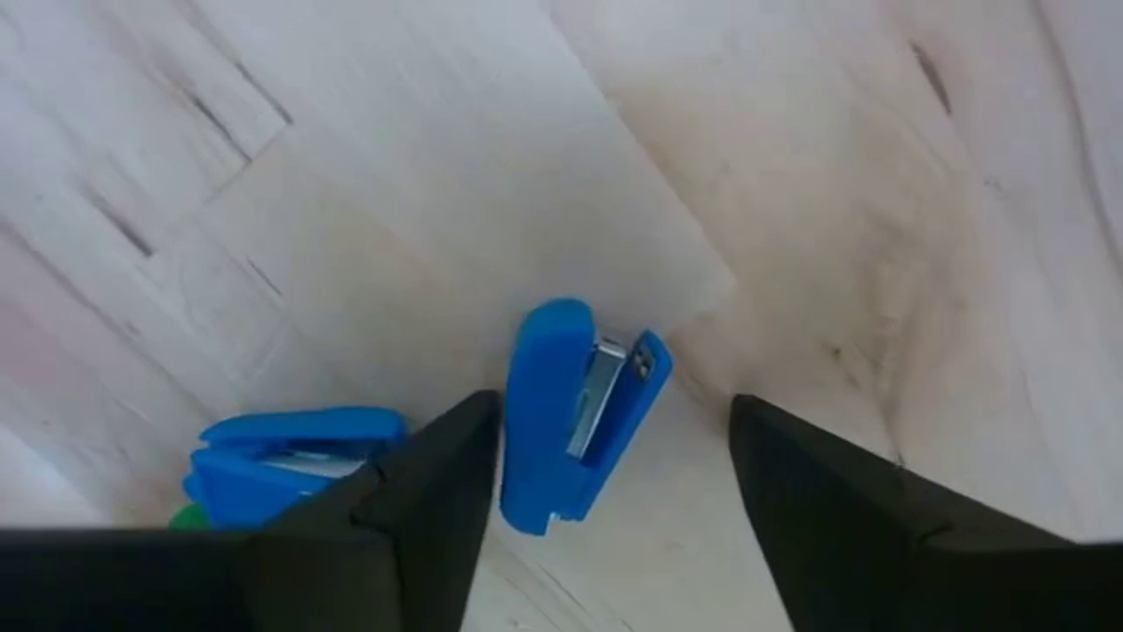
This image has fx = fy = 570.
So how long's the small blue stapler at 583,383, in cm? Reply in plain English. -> Based on the photo, the length of the small blue stapler at 583,383 is estimated at 3.5cm.
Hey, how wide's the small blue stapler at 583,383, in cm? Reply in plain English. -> Side to side, the width of the small blue stapler at 583,383 is about 2.2cm.
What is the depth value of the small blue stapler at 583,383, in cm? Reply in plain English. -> The small blue stapler at 583,383 is at a depth of 9.5cm.
